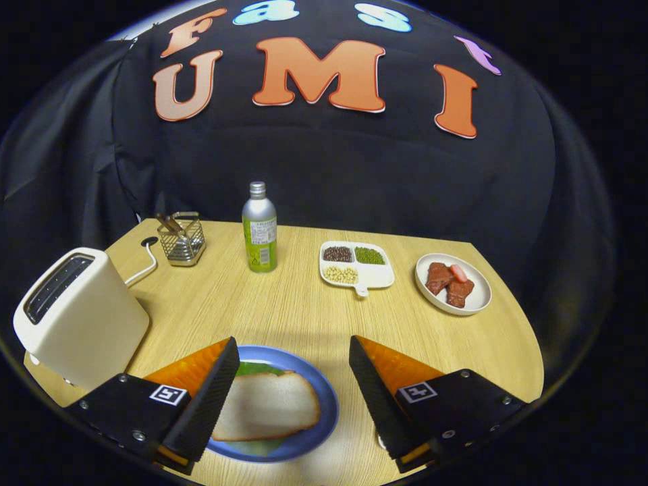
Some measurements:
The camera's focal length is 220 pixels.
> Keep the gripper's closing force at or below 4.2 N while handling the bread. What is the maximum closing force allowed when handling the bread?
The maximum closing force is 4.2 N.
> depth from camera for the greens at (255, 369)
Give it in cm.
23.0 cm, roughly.
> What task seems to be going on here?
The gripper seems to be making a sandwich on a plate.
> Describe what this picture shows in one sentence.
A two-fingered gripper is held over a light wooden table with a toaster, a bottle, some dishes of food and a plate of bread, in front of a dark cloth with colourful letters on it.
